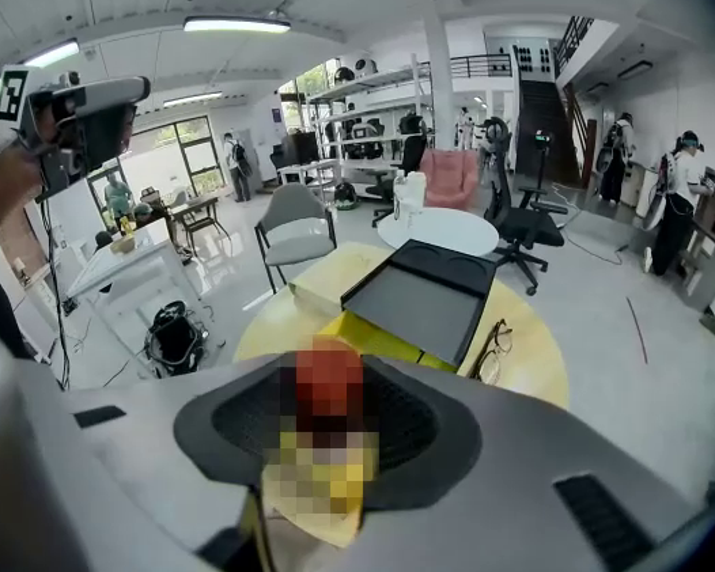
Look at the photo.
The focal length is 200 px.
**Question:** Find the depth of the point at (222,224). Round it. Say it as you would aloud.
**Answer:** Three hundred twenty-seven centimetres

**Question:** Find the depth of the point at (432,88). Round it. Say it as you would aloud.
**Answer:** One hundred ninety-four centimetres

**Question:** Find the depth of the point at (435,305). Round it. Say it as you would aloud.
**Answer:** Thirty-four centimetres

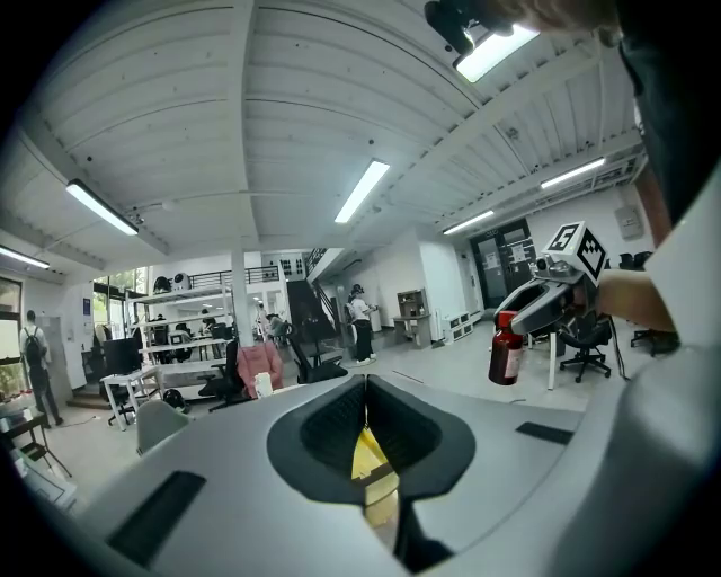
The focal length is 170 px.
**Question:** Find the depth of the point at (450,278). Round it. Say it as you would aloud.
**Answer:** Four hundred three centimetres

**Question:** Find the depth of the point at (279,219). Round it. Say it as you would aloud.
**Answer:** Two hundred sixty-five centimetres

**Question:** Find the depth of the point at (241,335). Round it. Say it as you would aloud.
**Answer:** Two hundred sixty-eight centimetres

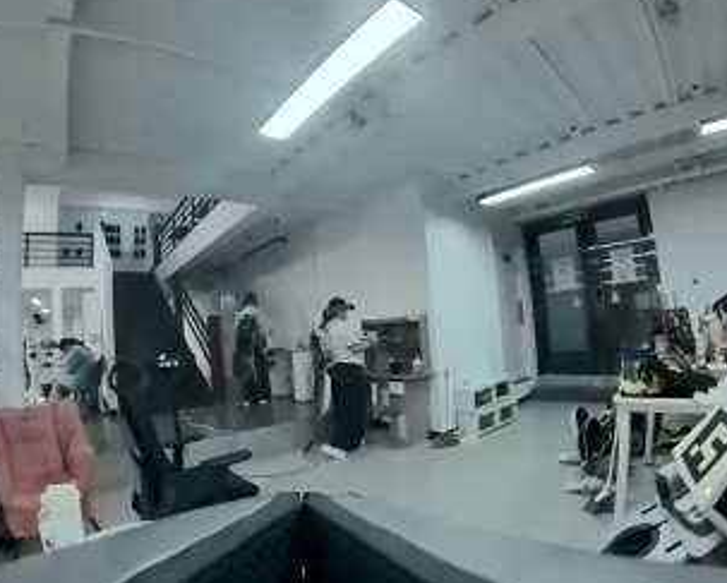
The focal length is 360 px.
**Question:** Find the depth of the point at (279,185). Round it. Say it as you would aloud.
**Answer:** Three hundred fifty-two centimetres

**Question:** Find the depth of the point at (457,289). Round it. Say it as you would aloud.
**Answer:** Four hundred four centimetres

**Question:** Find the depth of the point at (471,173). Round it. Say it as you would aloud.
**Answer:** Four hundred sixteen centimetres

